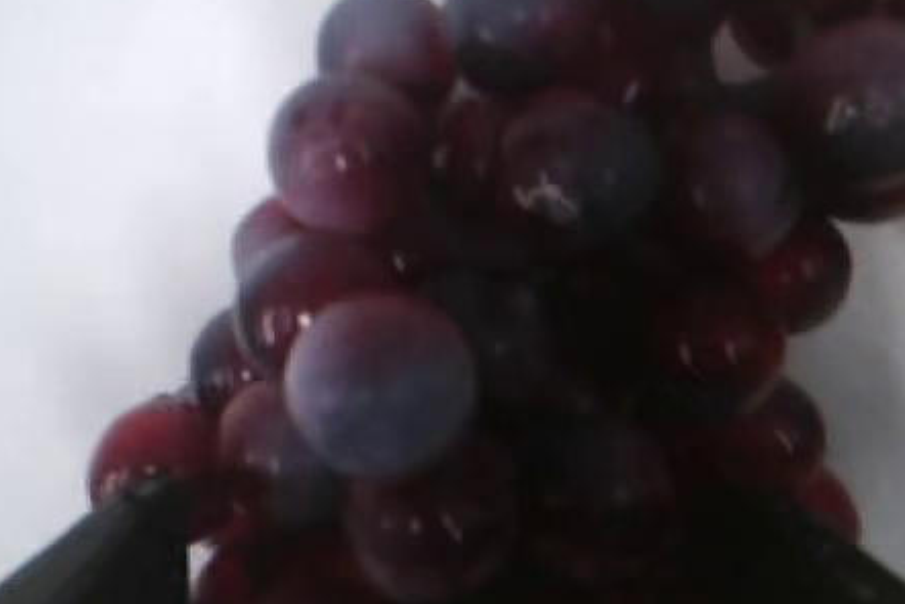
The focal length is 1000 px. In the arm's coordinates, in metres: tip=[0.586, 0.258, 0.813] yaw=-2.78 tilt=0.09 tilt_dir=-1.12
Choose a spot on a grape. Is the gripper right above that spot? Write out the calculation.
Grape: at (553, 295)
Where the gripper would land: (453, 558)
Gap right in the image: about 0.012 m
Gap up in the image: about 0.031 m
Image right, in the arm's axes = (cos(yaw), sin(yaw)) = (cos(-2.78), sin(-2.78)) = (-0.935, -0.354)
Image up, in the arm's axes = (-sin(yaw), cos(yaw)) = (0.354, -0.935)
Move = gap right * image right + gap up * image up = 0.012 * (-0.935, -0.354) + 0.031 * (0.354, -0.935) = (0.000, -0.033) m
New position = tip + move = (0.586, 0.258) + (0.000, -0.033) = (0.586, 0.225) m
Distance to move = sqrt(0.000^2 + (-0.033)^2) = 0.033 m
Lined up (within 0.02 m)? 0.033 >= 0.02, so no
